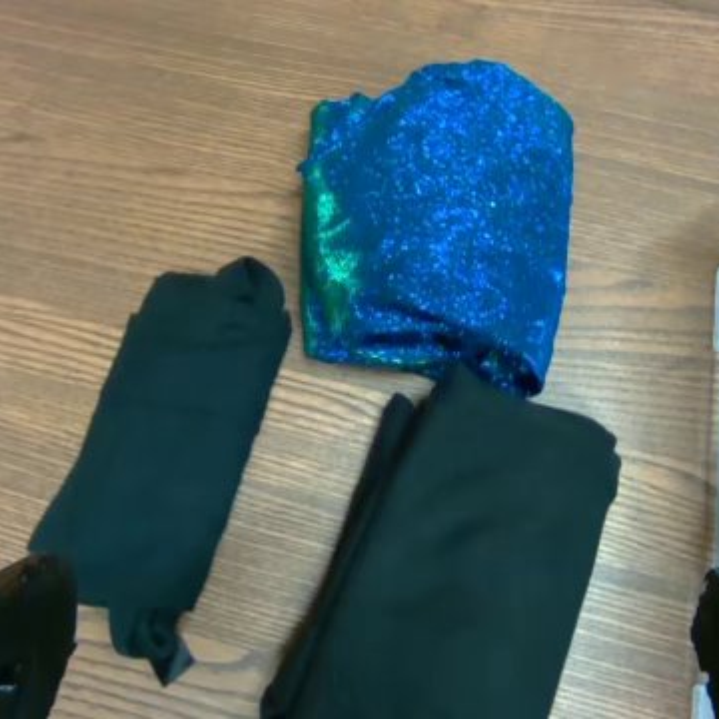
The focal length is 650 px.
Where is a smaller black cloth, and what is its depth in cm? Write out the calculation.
Location: (174, 450)
Edge pixels: (108, 608), (211, 274)
Apparent size = √((211 - 108)² + (608 - 274)²) = 350 px
Actual size ≈ 19.1 cm
Depth = focal length × actual size / apparent size = 650 × 19.1 / 350 = 35.5 cm
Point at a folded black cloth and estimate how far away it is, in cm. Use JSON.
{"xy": [464, 540], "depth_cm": 33.1}
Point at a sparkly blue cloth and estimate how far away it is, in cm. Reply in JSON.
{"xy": [440, 210], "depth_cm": 36.7}
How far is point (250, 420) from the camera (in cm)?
37.9
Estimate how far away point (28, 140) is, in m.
0.455
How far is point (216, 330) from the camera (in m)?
0.374
